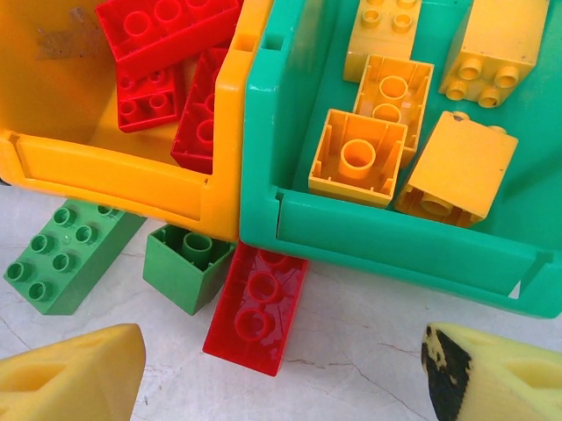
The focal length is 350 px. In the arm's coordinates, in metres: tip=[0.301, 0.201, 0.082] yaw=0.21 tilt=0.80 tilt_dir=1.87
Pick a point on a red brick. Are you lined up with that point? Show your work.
Red brick: pixel (257, 307)
Going straight down, the gripper lands at: (296, 338)
Offset right in the picture ≈ -0.015 m
Offset up in the picture ≈ 0.012 m
Picture right, in the arm's axes = (cos(yaw), sin(yaw)) = (cos(0.21), sin(0.21)) = (0.978, 0.208)
Picture up, in the arm's axes = (-sin(yaw), cos(yaw)) = (-0.208, 0.978)
Move = offset right × picture right + offset up × picture up = -0.015 × (0.978, 0.208) + 0.012 × (-0.208, 0.978) = (-0.017, 0.009) m
Target = tip + move = (0.301, 0.201) + (-0.017, 0.009) = (0.284, 0.210) m
Length of the move = √((-0.017)² + 0.009²) = 0.019 m
Lined up (within 0.02 m)? 0.019 < 0.02, so yes
